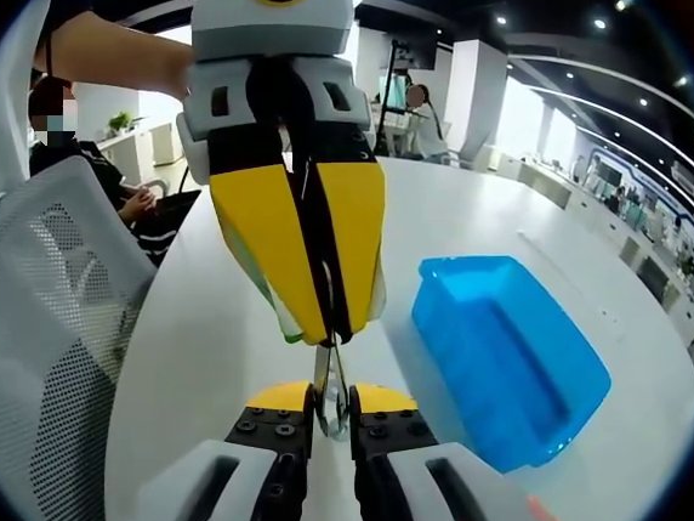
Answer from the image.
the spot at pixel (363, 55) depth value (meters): 3.108
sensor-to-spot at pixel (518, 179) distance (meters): 2.408
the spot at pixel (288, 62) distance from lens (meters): 0.091
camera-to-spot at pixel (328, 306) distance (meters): 0.065
